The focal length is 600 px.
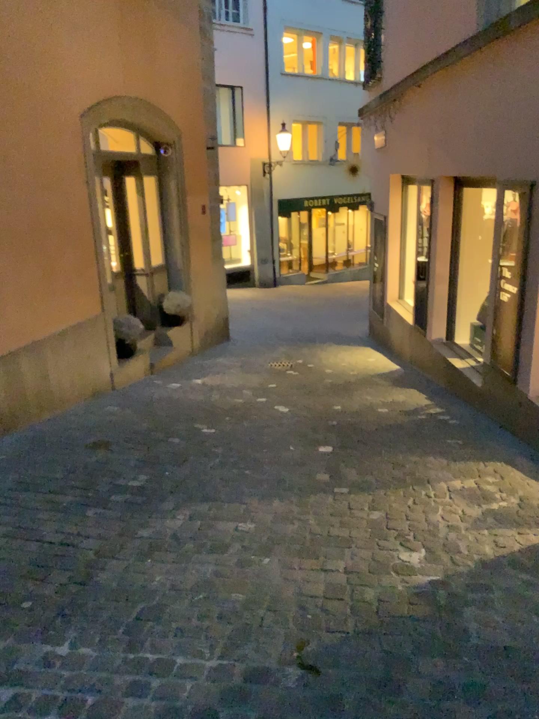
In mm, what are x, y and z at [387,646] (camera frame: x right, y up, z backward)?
(410, -1012, -2057)

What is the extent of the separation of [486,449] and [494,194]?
1.94 m

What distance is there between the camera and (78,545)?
9.44 feet

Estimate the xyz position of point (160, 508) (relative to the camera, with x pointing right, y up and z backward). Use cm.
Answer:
(-60, -87, -331)

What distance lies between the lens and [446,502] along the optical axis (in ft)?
10.6

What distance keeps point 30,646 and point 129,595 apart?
41cm

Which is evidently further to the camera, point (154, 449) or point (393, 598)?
point (154, 449)

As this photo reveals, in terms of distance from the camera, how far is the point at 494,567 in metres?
2.56

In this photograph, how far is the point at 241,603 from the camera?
2.35 m

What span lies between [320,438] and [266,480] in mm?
915

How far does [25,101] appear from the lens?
466cm

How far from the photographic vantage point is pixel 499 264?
15.0 ft

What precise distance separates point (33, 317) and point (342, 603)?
3611mm

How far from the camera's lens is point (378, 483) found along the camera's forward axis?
358 cm

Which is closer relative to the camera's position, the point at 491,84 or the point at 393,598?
the point at 393,598

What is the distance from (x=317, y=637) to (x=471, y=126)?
4194 mm

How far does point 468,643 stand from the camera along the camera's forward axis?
2062 millimetres

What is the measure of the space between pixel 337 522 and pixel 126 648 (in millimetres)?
1297

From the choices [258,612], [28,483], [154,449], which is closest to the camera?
[258,612]

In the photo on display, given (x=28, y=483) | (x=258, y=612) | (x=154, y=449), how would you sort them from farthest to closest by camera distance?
1. (x=154, y=449)
2. (x=28, y=483)
3. (x=258, y=612)

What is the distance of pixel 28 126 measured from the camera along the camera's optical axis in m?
4.72

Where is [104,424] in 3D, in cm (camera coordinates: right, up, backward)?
(-135, -60, -493)

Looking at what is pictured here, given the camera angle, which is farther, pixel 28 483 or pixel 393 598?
pixel 28 483
